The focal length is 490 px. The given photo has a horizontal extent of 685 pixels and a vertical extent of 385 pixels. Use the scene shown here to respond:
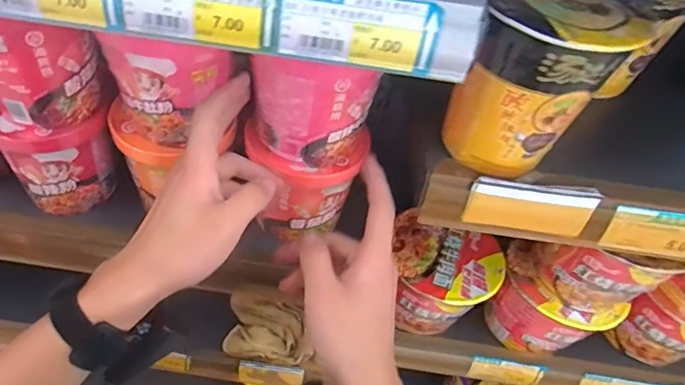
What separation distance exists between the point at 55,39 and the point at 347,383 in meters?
0.326

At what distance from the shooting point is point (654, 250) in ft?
1.356

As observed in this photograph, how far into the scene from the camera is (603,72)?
12.38 inches

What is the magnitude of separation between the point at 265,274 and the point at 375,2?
0.228m

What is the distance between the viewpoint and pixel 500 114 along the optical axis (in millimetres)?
342

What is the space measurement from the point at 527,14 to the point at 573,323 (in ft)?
1.127

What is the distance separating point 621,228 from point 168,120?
0.365 m

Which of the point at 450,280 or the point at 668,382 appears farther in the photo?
the point at 668,382

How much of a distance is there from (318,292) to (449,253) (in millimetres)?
263

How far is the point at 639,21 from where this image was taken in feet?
1.058

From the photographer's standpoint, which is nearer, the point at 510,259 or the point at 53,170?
the point at 53,170

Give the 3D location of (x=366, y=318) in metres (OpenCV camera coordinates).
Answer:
(0.015, 0.084, 0.320)

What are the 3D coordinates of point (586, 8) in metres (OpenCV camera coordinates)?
(0.147, -0.111, 0.328)

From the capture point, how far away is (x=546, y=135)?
1.168 ft

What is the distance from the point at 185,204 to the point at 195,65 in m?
0.110

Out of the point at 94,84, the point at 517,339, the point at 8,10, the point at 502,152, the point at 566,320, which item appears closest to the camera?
the point at 8,10

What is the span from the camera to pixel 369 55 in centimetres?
29.0

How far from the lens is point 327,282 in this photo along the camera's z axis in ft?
1.076

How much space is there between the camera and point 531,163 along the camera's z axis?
0.374m

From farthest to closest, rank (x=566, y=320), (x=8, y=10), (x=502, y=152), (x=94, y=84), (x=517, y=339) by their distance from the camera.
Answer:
(x=517, y=339), (x=566, y=320), (x=94, y=84), (x=502, y=152), (x=8, y=10)

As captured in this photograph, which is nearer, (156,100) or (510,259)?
(156,100)

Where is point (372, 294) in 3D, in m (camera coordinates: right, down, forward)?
(0.019, 0.069, 0.323)

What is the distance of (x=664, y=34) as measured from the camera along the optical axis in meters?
0.440
